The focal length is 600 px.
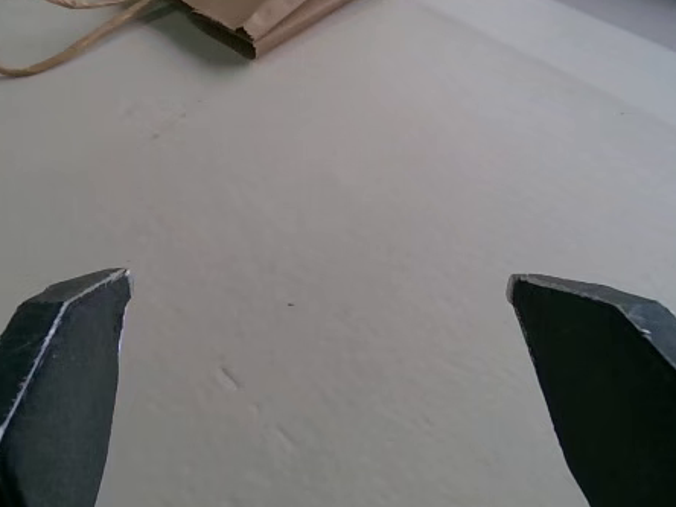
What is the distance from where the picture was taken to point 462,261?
205mm

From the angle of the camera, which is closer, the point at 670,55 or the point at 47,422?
the point at 47,422

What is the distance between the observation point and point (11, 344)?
0.219ft

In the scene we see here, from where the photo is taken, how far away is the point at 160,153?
22.3 centimetres

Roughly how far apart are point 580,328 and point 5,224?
183mm

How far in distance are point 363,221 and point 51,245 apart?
10.6 cm

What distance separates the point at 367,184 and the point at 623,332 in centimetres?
15.0

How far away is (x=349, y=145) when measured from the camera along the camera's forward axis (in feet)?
0.770

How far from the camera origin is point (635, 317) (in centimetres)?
7.8

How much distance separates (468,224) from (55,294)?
0.527 feet

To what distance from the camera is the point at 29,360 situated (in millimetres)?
65

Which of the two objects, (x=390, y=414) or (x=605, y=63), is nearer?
(x=390, y=414)

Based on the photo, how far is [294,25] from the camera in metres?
0.277

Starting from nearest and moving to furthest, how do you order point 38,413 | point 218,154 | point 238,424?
point 38,413
point 238,424
point 218,154

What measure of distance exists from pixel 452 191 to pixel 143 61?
146 millimetres

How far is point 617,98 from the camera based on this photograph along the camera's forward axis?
0.270 m

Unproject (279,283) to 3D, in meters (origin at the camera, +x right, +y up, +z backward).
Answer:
(-0.019, -0.010, -0.192)

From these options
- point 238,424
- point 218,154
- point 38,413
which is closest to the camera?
point 38,413

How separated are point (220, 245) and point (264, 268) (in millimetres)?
18

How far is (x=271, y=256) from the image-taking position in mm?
199

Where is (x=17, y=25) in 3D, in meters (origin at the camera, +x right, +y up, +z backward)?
(-0.150, 0.107, -0.262)

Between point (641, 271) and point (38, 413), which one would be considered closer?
point (38, 413)

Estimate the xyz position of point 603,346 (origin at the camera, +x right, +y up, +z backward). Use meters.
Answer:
(0.034, -0.012, -0.083)
